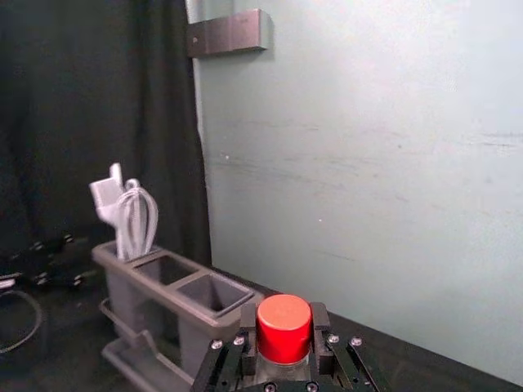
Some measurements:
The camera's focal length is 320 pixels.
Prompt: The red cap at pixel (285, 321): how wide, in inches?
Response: 1.0 inches.

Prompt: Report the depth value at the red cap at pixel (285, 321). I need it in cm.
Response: 14.3 centimeters.

